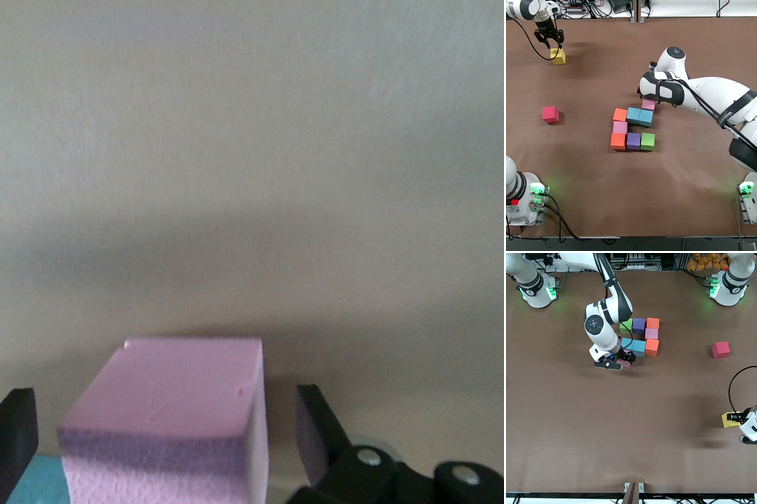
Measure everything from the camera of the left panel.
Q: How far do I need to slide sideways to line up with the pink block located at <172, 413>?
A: Right by 0.003 meters.
